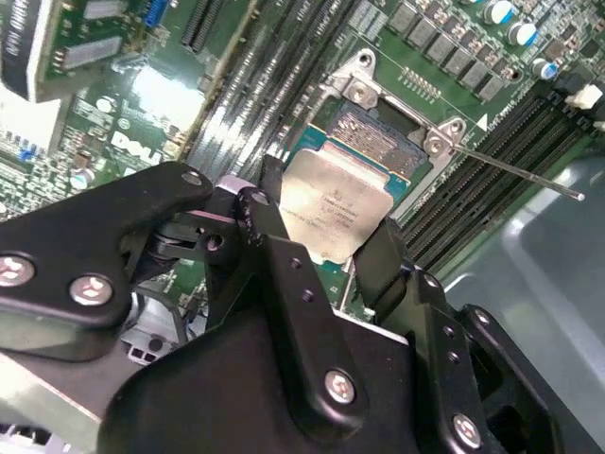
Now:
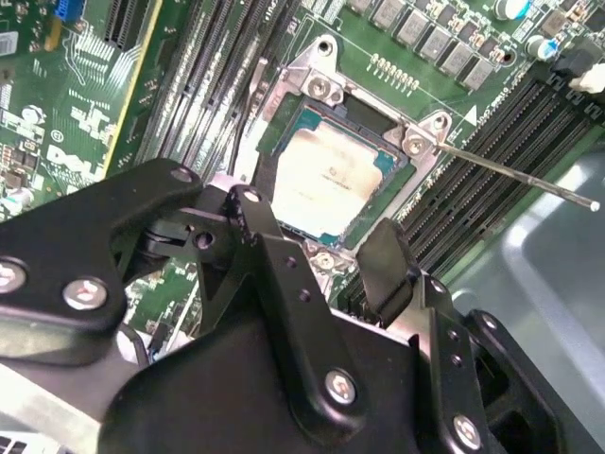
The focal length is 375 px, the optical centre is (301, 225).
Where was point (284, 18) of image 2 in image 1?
[334, 34]
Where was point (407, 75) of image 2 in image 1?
[432, 86]
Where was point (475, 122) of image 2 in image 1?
[486, 128]
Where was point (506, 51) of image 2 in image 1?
[514, 70]
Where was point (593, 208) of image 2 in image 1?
[580, 199]
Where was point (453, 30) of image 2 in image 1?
[472, 51]
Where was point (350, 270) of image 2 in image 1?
hidden
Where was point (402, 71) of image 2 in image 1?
[427, 82]
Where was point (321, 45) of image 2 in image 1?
[362, 58]
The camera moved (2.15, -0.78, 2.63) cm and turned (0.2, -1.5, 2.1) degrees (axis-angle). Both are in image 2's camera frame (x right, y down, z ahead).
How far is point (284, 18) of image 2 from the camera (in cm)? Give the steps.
Same point in image 1: (334, 34)
Lens distortion: small
With the camera's turn undone = (334, 34) rotated by (-0.2, 1.5, -2.1) degrees = (337, 34)
Shift in x = 337 - 284 = 53 px
Pixels from centre = 337 - 301 = 36 px
Depth = (focal length * move right - pixels from centre * move ahead) / shift = (375 * 2.15 - 36 * 2.63) / 53 = (806.25 - 94.68) / 53 = 711.57 / 53 = 13.4 cm
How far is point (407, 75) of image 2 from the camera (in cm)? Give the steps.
Same point in image 1: (432, 86)
Lens distortion: small
With the camera's turn undone = (432, 86) rotated by (-0.2, 1.5, -2.1) degrees = (438, 81)
Shift in x = 438 - 407 = 31 px
Pixels from centre = 438 - 301 = 137 px
Depth = (focal length * move right - pixels from centre * move ahead) / shift = (375 * 2.15 - 137 * 2.63) / 31 = (806.25 - 360.31) / 31 = 445.94 / 31 = 14.4 cm
